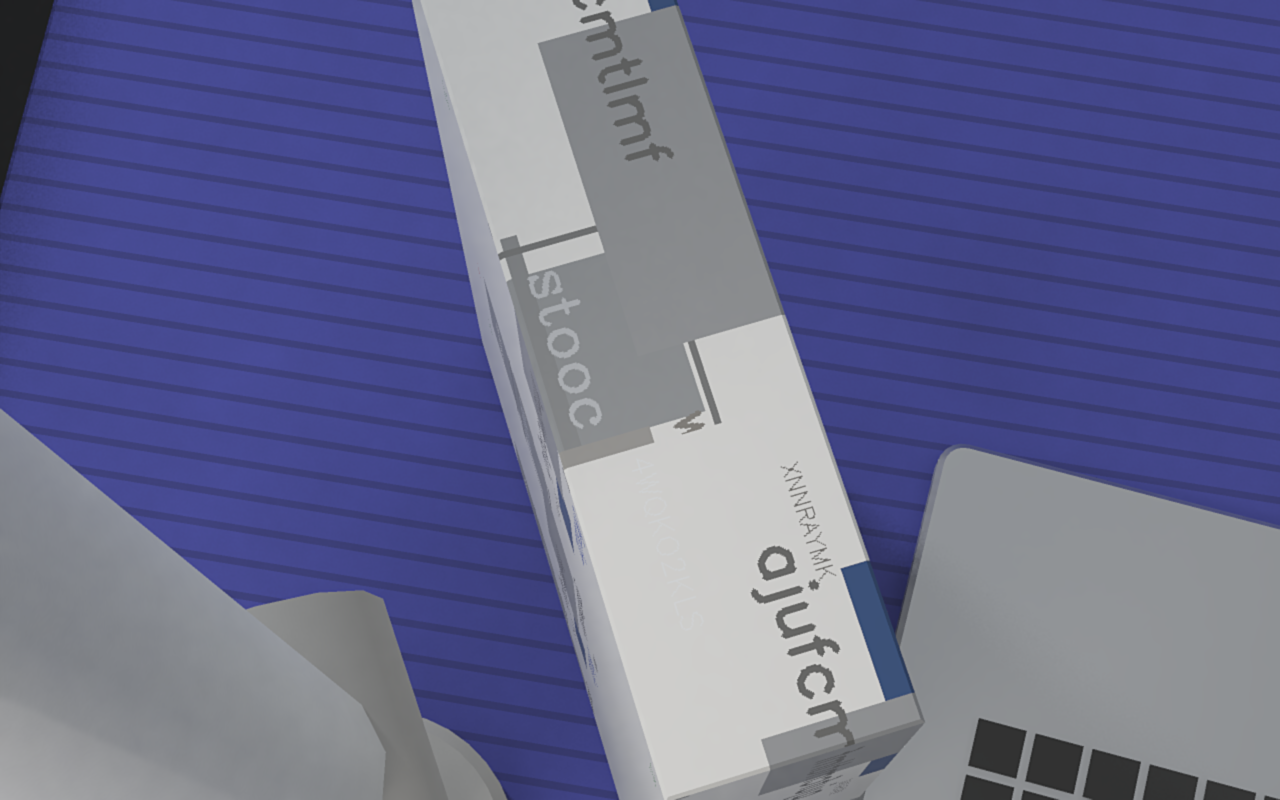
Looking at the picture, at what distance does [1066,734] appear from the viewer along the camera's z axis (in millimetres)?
699

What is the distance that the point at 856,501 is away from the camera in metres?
0.734

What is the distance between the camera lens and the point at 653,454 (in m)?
0.433

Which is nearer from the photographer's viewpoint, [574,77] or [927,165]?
[574,77]

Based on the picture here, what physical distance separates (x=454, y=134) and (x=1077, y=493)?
1.038ft

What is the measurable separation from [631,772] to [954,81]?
0.343 metres

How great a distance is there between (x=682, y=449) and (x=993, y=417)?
13.01 inches

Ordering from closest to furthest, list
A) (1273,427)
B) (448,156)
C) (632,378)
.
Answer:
(632,378) < (448,156) < (1273,427)

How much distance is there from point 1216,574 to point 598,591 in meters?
0.346

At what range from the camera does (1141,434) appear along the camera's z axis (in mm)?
742

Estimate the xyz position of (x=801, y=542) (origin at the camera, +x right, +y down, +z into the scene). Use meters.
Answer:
(0.032, 0.029, 0.428)

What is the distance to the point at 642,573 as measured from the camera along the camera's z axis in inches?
16.76

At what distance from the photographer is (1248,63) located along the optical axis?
0.783 meters

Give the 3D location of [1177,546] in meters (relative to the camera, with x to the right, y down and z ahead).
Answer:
(0.180, 0.049, 0.718)

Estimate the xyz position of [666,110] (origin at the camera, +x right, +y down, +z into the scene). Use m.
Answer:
(0.006, -0.062, 0.455)

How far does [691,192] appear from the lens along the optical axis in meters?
0.450

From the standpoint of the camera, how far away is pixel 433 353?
749 mm

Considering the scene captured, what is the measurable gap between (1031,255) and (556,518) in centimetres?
28.2

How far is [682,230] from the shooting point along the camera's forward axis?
1.467 feet

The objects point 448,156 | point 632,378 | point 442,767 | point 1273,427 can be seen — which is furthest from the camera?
point 1273,427

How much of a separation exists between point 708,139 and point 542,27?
0.044 metres

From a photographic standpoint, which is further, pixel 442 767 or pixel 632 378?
pixel 442 767

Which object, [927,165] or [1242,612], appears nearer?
[1242,612]
